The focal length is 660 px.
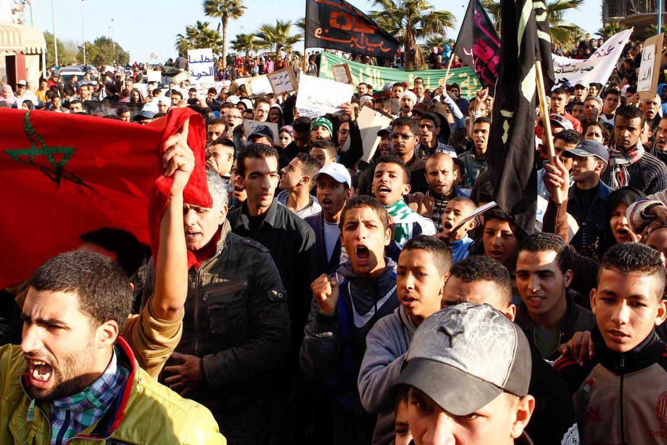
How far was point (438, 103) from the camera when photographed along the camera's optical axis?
9805 mm

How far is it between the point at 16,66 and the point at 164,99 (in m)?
14.5

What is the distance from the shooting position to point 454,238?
4902 mm

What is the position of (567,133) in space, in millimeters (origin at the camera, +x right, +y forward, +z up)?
(2195, 6227, 836)

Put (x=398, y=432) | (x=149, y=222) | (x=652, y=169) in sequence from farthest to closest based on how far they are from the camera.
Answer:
1. (x=652, y=169)
2. (x=149, y=222)
3. (x=398, y=432)

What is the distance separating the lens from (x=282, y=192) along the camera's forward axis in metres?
6.17

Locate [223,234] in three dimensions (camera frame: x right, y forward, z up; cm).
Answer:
(-60, 361, -6)

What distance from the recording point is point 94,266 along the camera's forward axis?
2.25 meters

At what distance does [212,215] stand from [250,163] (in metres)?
1.60

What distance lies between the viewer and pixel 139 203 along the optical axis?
297 cm

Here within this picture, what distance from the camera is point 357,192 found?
20.1 feet

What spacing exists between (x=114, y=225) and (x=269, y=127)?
18.9 feet

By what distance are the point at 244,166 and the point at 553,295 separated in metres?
2.54

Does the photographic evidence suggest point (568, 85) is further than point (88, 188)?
Yes

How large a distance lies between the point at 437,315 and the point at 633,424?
124 cm

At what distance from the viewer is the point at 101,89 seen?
2367 centimetres

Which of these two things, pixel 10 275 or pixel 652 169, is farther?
pixel 652 169

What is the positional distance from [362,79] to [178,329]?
1357 centimetres

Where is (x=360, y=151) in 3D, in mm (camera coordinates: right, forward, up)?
(331, 8164, 877)

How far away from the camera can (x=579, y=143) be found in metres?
5.96

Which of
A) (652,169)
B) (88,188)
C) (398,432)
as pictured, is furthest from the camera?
(652,169)

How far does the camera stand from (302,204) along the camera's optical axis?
5.68 meters
